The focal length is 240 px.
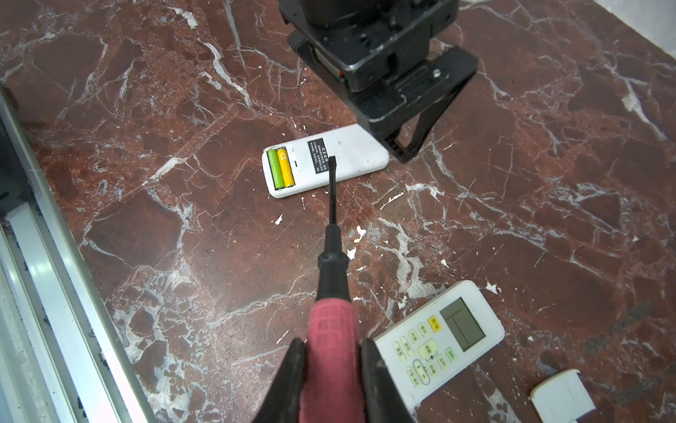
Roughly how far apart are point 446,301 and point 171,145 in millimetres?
332

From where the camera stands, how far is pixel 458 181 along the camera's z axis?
0.266 metres

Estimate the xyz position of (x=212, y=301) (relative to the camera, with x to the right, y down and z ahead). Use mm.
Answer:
(-114, 80, 233)

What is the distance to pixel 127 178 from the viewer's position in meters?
0.266

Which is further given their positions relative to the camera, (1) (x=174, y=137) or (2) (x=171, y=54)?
(2) (x=171, y=54)

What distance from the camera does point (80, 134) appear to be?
0.280m

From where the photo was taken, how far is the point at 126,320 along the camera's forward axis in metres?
0.228

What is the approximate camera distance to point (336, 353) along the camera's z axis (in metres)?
0.077

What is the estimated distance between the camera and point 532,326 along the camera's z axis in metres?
0.228

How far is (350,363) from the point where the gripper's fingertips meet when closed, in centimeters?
2.0

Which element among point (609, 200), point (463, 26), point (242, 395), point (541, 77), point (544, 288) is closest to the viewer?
point (242, 395)

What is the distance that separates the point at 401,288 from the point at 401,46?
19.2cm

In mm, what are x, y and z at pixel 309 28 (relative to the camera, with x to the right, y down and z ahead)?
(-10, -89, 122)

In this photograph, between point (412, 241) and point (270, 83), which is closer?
point (412, 241)

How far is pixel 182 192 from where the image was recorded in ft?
0.860

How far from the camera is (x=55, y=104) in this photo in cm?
29.1

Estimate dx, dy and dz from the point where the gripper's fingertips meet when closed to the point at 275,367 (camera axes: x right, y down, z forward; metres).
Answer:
(-0.048, 0.081, 0.124)

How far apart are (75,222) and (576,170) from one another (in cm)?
55.3

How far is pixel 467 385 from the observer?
0.215 meters

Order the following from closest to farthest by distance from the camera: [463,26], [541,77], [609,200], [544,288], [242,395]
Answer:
[242,395], [544,288], [609,200], [541,77], [463,26]

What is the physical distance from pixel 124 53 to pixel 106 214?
0.207 meters

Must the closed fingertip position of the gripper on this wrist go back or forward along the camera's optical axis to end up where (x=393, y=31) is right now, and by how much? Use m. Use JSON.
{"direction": "forward", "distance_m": 0.021}

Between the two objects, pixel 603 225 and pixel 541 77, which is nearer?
pixel 603 225

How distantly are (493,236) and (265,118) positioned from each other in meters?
0.283

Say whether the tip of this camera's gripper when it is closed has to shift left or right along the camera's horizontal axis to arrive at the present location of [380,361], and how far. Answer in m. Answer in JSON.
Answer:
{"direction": "right", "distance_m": 0.018}

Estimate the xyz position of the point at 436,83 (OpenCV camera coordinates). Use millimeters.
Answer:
(57, -65, 127)

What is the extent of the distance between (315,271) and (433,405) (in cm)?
15.1
